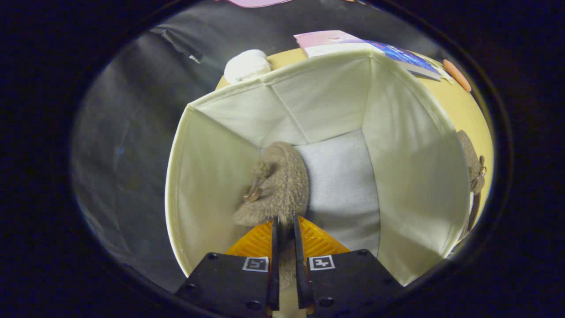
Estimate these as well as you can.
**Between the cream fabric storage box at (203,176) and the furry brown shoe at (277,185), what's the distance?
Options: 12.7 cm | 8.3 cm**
8.3 cm

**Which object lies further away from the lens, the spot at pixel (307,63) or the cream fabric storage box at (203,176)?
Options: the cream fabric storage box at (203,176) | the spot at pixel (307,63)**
the cream fabric storage box at (203,176)

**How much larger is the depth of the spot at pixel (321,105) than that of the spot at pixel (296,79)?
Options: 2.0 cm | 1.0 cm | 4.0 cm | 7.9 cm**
4.0 cm

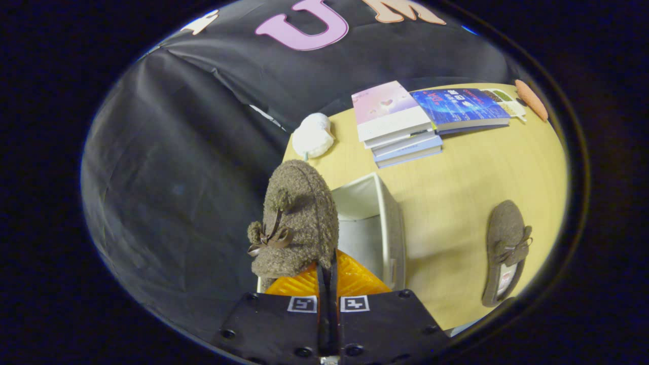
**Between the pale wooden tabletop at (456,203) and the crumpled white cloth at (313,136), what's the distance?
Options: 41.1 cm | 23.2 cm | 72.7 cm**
41.1 cm

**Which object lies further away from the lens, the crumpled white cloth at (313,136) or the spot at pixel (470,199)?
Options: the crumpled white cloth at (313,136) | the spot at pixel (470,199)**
the crumpled white cloth at (313,136)

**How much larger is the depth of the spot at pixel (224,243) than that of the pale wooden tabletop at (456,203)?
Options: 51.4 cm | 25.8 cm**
25.8 cm

